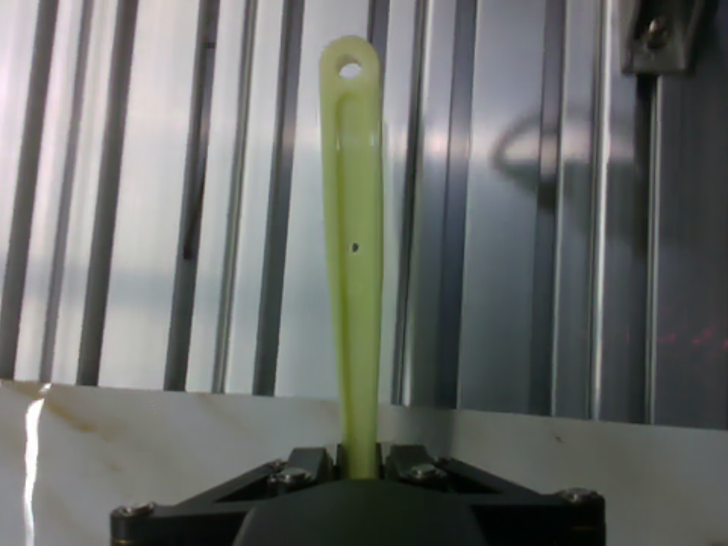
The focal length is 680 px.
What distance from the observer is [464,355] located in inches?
11.75

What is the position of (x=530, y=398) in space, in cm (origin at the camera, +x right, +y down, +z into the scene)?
(7.2, 5.4, 29.5)

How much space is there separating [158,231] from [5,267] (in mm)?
74

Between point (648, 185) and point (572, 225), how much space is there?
0.037 meters

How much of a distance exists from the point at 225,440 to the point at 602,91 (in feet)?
0.745

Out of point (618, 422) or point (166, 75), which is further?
point (166, 75)

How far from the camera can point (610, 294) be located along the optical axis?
295 millimetres

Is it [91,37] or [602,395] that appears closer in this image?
[602,395]

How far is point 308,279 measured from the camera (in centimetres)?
30.8

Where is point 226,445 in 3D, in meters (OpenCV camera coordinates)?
(-0.060, 0.076, 0.303)

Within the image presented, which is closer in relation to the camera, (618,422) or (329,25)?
(618,422)

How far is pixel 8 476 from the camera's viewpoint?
31.1 centimetres

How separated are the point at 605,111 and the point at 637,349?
4.12 inches

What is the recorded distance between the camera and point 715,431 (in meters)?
0.286

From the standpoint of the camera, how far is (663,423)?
0.947ft

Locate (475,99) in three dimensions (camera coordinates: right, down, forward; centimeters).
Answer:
(5.0, -7.8, 30.7)

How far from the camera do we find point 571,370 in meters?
0.294

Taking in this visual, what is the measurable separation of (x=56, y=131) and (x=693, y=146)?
290mm

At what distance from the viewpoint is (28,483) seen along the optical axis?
31.0 cm

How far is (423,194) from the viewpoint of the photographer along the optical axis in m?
0.307

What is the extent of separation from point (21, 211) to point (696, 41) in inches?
12.44
